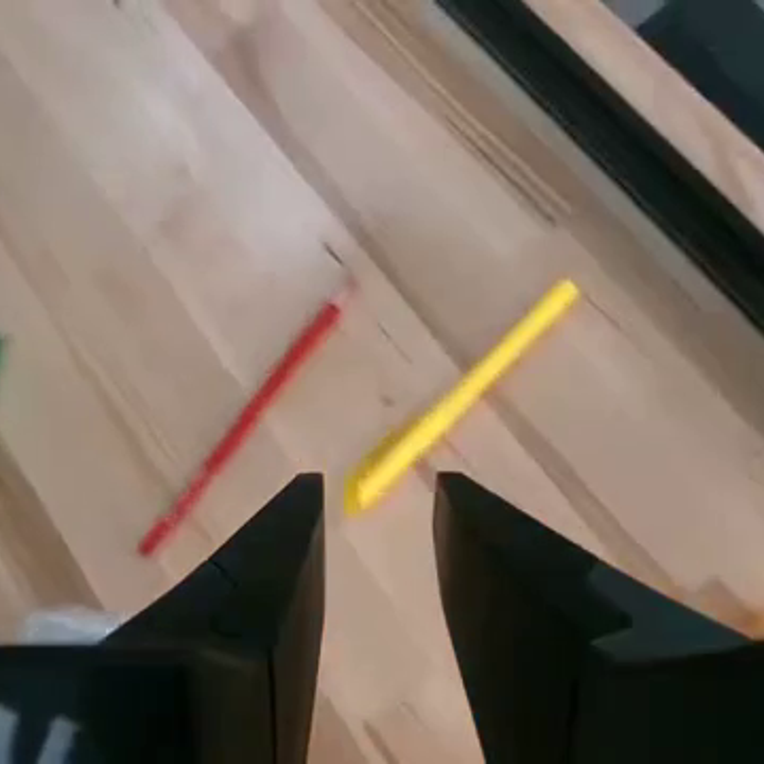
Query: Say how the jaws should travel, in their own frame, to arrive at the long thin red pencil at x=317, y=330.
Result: 13 mm left / 35 mm down / 215 mm forward.
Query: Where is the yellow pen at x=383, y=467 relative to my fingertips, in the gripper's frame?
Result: 16 mm right / 86 mm down / 176 mm forward.
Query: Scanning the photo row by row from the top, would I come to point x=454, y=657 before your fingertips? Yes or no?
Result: No.
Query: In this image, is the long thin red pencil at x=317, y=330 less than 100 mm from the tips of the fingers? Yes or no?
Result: No.
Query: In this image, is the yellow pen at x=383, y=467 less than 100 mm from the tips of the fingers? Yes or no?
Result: No.
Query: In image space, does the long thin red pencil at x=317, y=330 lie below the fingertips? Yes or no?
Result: No.
